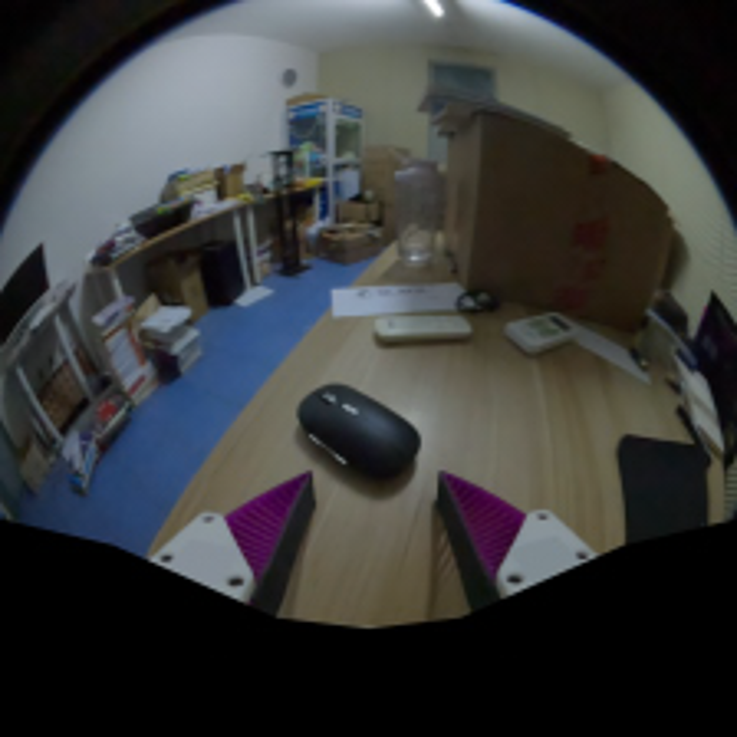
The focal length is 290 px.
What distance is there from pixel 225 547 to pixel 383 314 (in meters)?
0.35

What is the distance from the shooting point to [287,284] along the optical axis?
2212 mm

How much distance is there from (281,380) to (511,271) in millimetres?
373

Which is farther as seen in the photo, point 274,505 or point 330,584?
point 330,584

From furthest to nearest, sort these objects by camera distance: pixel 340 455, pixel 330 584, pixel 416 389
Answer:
pixel 416 389 → pixel 340 455 → pixel 330 584

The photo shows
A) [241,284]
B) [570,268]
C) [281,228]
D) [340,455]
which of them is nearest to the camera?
[340,455]

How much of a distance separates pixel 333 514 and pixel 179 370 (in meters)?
1.54

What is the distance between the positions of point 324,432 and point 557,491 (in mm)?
199

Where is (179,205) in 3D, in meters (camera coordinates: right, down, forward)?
(-1.201, -1.026, 1.290)

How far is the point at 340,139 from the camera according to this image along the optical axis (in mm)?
2682

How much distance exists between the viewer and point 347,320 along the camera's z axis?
376mm

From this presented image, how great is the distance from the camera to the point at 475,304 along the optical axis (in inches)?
15.92

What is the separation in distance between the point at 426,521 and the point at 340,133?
12.728 feet

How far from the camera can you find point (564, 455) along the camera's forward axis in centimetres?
20.8

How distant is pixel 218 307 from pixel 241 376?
92.7cm

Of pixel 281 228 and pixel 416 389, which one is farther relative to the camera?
pixel 281 228

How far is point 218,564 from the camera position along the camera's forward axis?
0.222ft

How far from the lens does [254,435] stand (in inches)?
9.10

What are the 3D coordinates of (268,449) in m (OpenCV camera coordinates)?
(-0.083, 0.067, 0.221)

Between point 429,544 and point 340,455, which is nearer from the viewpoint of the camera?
point 429,544

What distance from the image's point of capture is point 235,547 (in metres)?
0.08

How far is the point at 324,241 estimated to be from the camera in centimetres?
254.0

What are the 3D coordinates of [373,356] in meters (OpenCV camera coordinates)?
(0.005, -0.012, 0.317)
